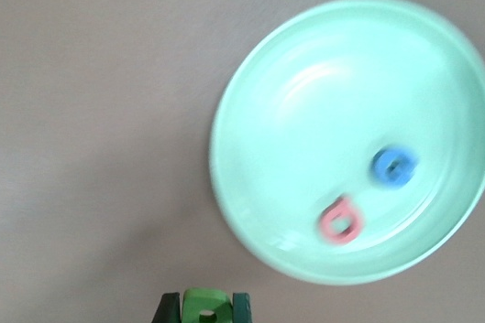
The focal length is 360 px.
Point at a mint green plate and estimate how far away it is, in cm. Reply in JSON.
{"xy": [364, 76], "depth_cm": 25.4}
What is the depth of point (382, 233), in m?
0.278
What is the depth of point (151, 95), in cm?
25.8
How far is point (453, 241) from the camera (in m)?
0.289
